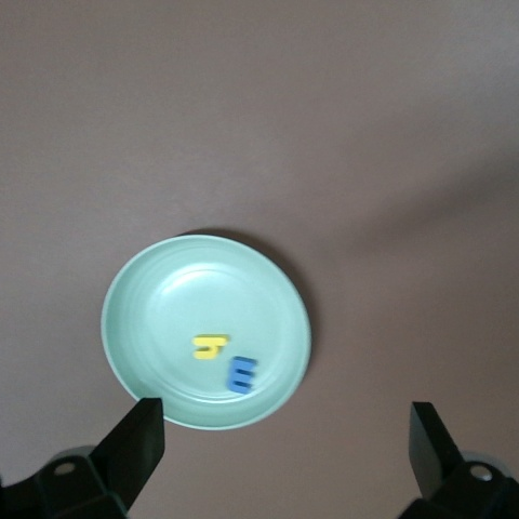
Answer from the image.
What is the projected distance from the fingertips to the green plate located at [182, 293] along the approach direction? The green plate located at [182, 293]: 24.9 cm.
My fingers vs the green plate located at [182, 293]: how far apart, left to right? About 12.0 cm to the left.
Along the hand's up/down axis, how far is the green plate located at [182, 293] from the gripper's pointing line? Jog 1.1 cm up.
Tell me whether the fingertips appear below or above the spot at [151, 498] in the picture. The fingertips appear above the spot at [151, 498] in the picture.
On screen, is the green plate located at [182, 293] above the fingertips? Yes.
